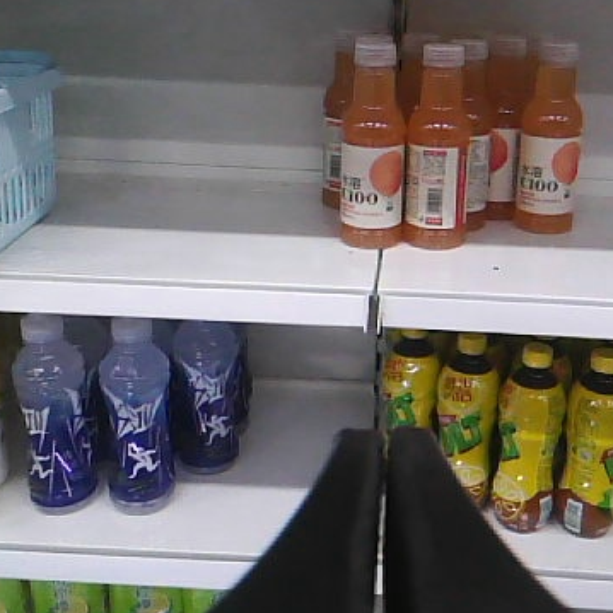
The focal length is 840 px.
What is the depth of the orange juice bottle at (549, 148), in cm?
85.7
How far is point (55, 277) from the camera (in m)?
0.75
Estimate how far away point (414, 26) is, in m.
1.00
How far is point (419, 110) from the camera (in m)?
0.81
